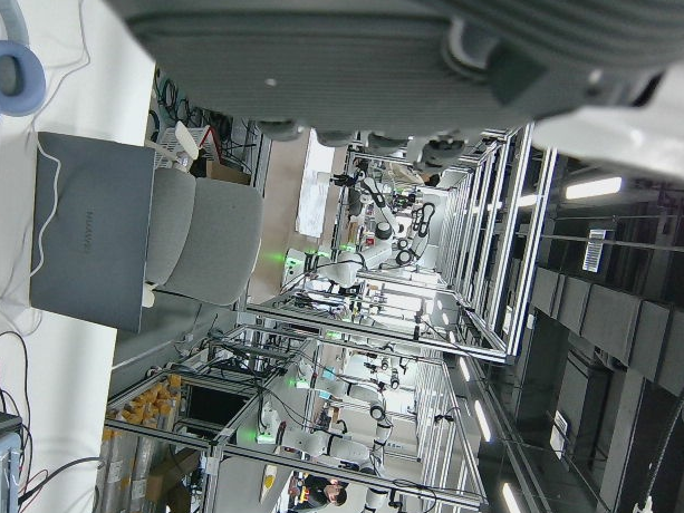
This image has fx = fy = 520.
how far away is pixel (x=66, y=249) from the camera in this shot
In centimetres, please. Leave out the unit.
88.1
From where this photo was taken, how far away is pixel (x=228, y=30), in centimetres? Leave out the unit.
9.1
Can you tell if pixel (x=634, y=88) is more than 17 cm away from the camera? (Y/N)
N
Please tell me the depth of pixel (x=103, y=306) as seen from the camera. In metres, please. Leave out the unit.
0.886
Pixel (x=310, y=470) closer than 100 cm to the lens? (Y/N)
N
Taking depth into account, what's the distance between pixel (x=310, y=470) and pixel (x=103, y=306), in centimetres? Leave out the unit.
161.1
